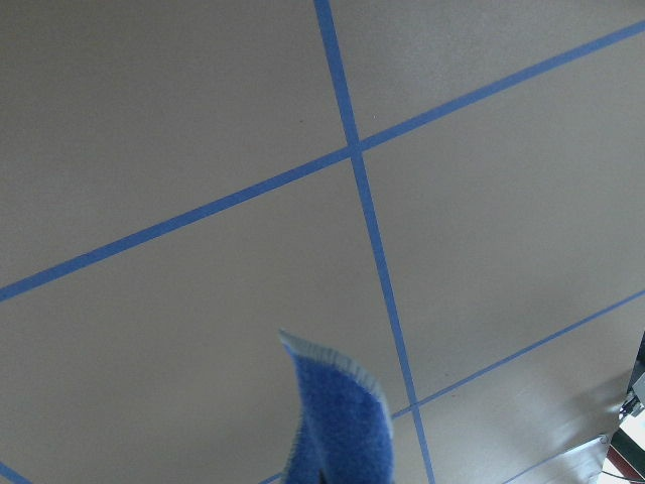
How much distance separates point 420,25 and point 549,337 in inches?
19.23

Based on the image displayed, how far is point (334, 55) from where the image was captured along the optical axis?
0.327m

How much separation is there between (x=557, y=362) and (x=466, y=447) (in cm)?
19.6

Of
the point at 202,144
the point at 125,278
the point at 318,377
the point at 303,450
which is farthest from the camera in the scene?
the point at 125,278

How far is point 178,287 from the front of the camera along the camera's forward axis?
1.268 ft

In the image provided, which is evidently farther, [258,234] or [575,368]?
[575,368]

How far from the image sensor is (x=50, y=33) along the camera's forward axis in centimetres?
26.3

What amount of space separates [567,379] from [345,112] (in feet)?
2.041

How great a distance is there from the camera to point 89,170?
1.020ft

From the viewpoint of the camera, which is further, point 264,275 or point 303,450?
point 264,275

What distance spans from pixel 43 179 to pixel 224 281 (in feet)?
0.509

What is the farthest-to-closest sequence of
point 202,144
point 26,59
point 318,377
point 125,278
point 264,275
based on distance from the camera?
point 264,275, point 125,278, point 202,144, point 26,59, point 318,377

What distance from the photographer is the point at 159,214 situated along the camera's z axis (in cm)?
34.5

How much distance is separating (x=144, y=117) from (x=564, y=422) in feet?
2.825

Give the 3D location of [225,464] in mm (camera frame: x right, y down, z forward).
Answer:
(-113, 254, 541)

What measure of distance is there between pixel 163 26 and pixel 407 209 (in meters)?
0.248

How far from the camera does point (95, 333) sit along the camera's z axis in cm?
38.1

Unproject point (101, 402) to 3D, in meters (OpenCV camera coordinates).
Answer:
(-0.200, 0.143, 0.423)

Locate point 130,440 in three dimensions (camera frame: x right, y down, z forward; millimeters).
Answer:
(-191, 194, 464)

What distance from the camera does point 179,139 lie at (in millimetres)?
321

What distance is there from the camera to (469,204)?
17.81 inches

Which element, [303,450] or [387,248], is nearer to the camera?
[303,450]

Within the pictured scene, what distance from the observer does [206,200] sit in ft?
1.156
